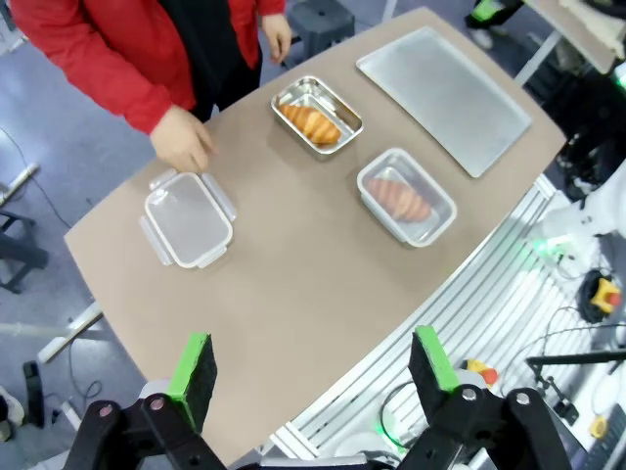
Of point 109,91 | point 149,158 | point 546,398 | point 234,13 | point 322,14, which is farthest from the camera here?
point 149,158

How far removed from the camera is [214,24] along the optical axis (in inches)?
24.55

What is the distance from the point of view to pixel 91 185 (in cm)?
158.3

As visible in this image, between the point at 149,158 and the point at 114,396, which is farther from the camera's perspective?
the point at 149,158

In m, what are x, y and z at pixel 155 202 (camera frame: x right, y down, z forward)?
(-0.326, -0.079, 0.683)

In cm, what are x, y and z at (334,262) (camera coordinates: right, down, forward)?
(4.1, 4.3, 68.0)

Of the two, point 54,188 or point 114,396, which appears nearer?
point 114,396

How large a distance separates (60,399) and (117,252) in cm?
131.0

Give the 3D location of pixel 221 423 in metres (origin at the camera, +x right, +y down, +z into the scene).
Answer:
(-0.170, 0.341, 0.586)

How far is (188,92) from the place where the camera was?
0.766 meters

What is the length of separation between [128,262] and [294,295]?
345mm

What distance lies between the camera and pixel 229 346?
24.65 inches

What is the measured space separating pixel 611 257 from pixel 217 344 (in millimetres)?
2016

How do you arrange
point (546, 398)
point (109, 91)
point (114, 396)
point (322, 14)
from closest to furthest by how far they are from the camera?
point (109, 91) < point (546, 398) < point (114, 396) < point (322, 14)

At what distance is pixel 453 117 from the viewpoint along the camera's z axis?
2.599 feet

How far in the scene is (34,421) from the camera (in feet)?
3.991

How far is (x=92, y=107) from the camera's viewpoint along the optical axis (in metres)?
1.708

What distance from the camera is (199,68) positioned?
0.708m

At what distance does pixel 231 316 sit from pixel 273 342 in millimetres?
92

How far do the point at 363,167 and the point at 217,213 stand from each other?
0.319m

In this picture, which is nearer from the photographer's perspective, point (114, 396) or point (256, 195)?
point (256, 195)

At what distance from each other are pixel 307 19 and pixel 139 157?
107.8 centimetres

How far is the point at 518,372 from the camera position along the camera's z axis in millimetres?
775
